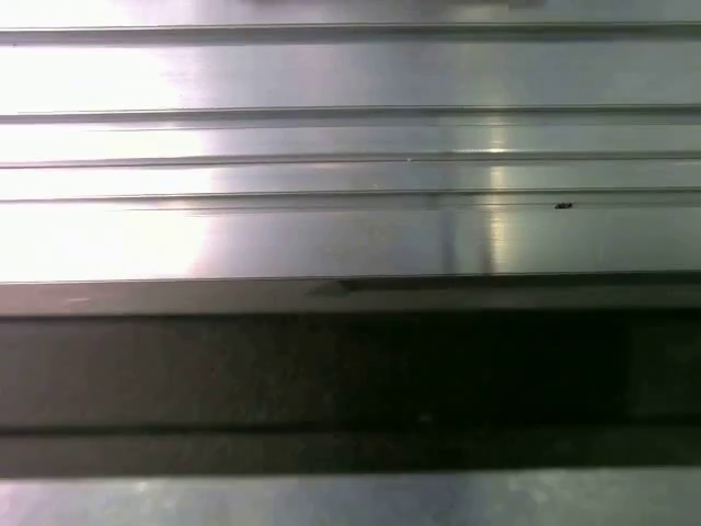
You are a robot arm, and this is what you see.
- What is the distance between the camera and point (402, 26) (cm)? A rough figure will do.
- About 20 centimeters.
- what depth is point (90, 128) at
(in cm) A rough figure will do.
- Roughly 21 centimeters.
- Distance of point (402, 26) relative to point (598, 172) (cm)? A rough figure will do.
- Best guess: 12 centimeters.
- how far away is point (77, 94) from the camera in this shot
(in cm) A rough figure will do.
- 20 centimeters from the camera.
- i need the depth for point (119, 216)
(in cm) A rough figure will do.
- The depth is 21 centimeters.
